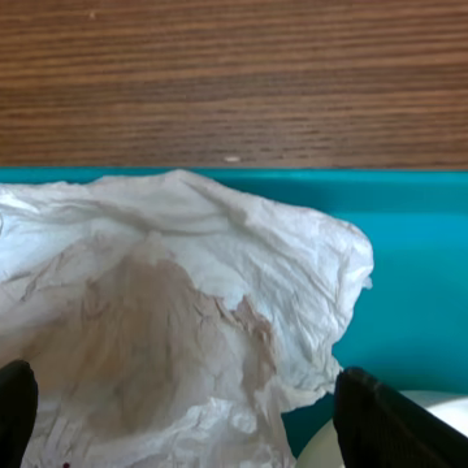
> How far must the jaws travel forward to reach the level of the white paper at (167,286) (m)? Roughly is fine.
0.05
